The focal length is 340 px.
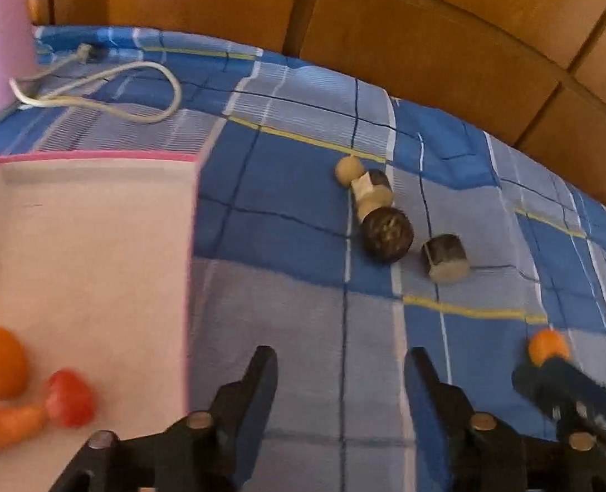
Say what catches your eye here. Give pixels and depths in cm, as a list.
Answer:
- tray (81, 267): 19.2 cm

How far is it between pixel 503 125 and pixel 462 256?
0.340m

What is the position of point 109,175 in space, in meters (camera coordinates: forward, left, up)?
(0.228, 0.149, 0.055)

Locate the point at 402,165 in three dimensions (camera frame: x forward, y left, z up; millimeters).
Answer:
(343, -104, 86)

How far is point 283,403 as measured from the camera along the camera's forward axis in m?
0.178

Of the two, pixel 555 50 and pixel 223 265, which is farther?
pixel 555 50

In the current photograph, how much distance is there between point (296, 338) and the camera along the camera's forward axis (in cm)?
20.6

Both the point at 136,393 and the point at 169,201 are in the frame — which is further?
the point at 169,201

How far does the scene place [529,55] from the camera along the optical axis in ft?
1.141

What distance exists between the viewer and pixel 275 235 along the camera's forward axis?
252mm

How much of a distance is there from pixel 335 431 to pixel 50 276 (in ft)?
0.672

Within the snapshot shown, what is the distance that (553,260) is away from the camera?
327mm

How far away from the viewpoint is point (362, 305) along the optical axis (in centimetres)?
23.4

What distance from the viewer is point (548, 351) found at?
0.714 feet

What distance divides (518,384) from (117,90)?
1.458 ft

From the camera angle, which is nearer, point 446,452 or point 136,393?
point 446,452

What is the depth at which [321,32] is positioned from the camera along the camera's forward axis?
37.9 cm

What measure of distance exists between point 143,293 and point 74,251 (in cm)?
6.3
